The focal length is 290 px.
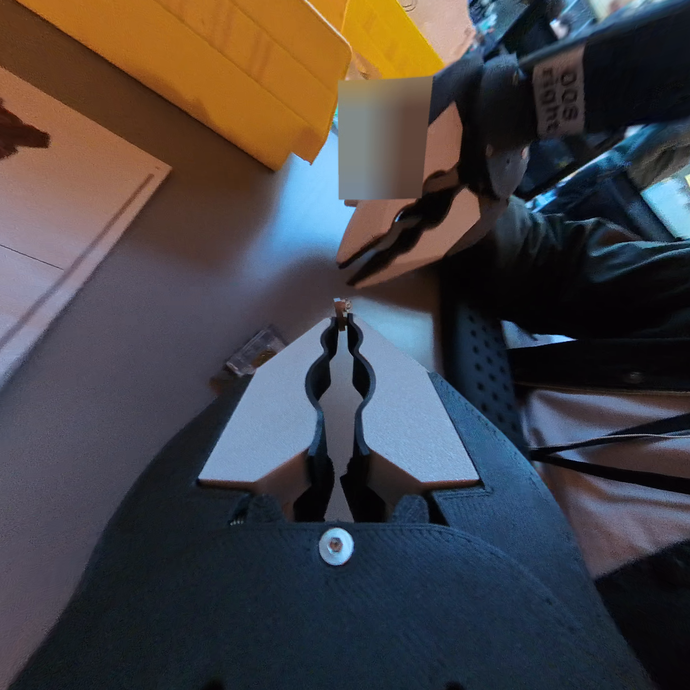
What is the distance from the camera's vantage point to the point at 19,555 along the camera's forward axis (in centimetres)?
8.9

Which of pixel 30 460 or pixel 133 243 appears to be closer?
pixel 30 460

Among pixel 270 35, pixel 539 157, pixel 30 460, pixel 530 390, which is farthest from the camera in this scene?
pixel 539 157

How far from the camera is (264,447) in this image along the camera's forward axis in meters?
0.072

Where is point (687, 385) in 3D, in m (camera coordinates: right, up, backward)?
(0.304, -0.036, -0.257)

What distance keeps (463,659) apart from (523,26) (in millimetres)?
1216

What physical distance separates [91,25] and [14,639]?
0.294m

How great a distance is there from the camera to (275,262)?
204 mm

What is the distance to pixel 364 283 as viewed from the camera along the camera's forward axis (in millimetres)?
154

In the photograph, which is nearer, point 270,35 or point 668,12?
point 668,12

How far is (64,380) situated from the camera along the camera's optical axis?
112 millimetres

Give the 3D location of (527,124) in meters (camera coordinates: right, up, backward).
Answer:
(0.114, 0.139, -0.182)

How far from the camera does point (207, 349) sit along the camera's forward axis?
0.493 feet

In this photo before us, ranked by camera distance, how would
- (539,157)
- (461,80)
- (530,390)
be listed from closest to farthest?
(461,80), (530,390), (539,157)

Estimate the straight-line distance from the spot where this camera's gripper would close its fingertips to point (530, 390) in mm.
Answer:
338

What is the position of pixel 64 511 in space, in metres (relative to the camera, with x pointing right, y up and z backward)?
(-0.095, -0.056, -0.098)

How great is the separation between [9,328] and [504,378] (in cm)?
35.3

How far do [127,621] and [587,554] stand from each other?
1.125 ft

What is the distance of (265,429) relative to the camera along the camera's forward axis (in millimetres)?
77

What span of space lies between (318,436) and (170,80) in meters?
0.258

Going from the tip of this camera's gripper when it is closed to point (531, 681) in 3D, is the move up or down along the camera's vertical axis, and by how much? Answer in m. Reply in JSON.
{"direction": "down", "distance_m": 0.058}

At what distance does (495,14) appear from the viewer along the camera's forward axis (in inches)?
158.74

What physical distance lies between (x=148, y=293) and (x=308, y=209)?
0.160 meters

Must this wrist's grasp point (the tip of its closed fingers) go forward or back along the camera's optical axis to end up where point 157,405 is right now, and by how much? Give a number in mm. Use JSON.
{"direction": "back", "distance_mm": 26}

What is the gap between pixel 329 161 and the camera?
31.3 centimetres

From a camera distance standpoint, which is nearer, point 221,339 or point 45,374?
point 45,374

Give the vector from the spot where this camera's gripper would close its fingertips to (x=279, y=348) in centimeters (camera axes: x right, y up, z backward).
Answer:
(-3.9, -1.7, -2.1)
